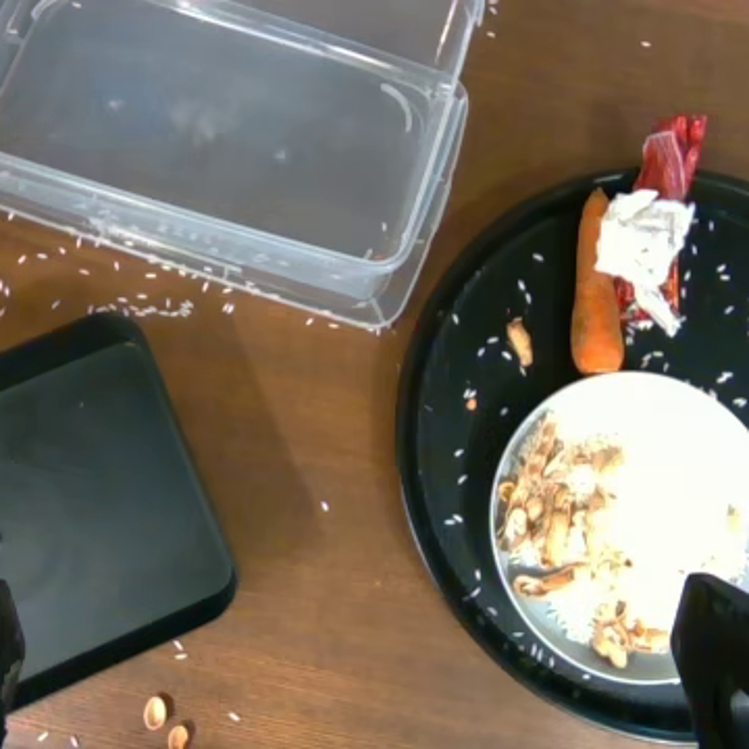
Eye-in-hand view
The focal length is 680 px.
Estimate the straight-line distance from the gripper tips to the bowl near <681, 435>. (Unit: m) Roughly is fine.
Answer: 0.40 m
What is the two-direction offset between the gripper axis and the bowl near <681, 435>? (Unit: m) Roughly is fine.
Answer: 0.21 m right, 0.15 m down
